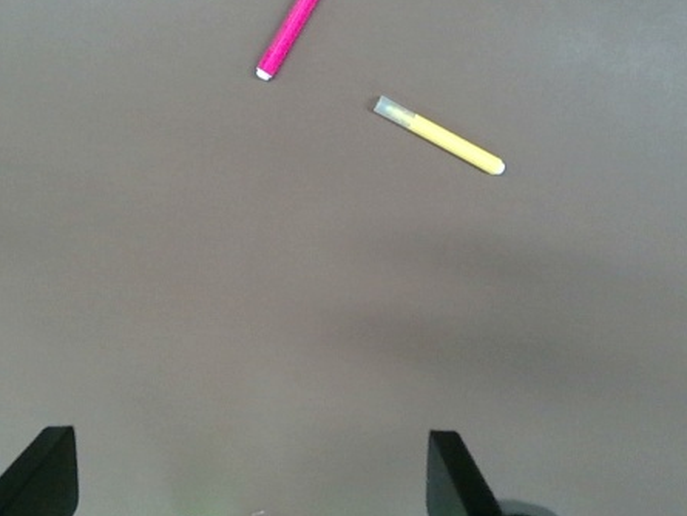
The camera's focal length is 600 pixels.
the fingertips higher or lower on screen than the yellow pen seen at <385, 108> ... lower
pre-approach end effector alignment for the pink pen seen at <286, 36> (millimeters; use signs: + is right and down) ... [+4, -183]
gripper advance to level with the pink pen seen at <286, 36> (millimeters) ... 374
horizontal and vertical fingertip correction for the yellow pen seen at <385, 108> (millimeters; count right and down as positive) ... [+92, -122]
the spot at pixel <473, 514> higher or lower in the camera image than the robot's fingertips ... lower
